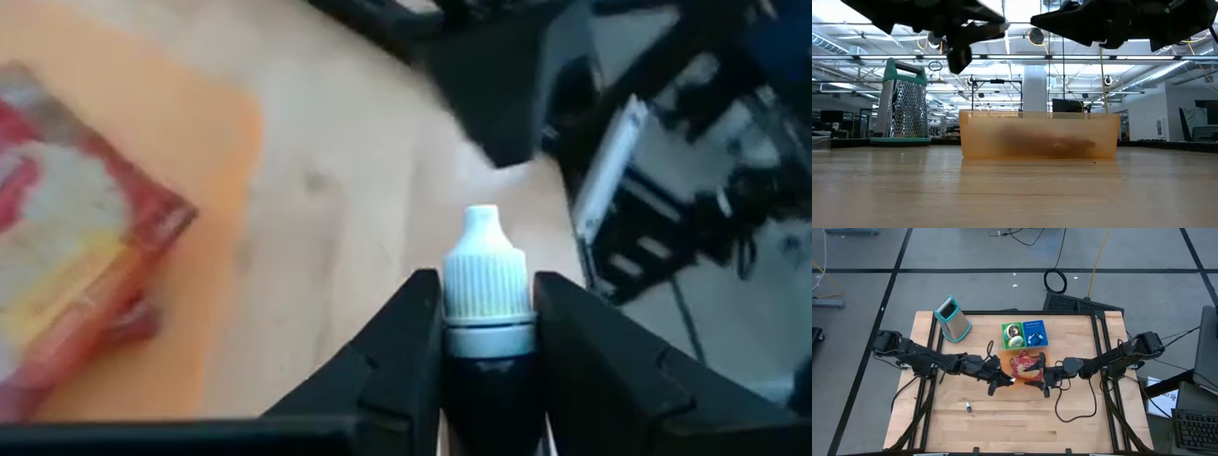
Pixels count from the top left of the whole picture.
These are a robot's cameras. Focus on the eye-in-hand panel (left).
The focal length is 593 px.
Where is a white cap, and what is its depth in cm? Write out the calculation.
Pixel: (488, 272)
Opposite edges: (442, 270), (523, 259)
Span in pixels = sqrt((523 - 442)**2 + (270 - 259)**2) = 82 px
Real span ~ 1.5 cm
Distance = focal length * real span / span in pixels = 593 * 1.5 / 82 = 10.8 cm
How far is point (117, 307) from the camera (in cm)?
22.8
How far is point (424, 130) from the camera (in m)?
0.518
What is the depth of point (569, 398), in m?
0.081
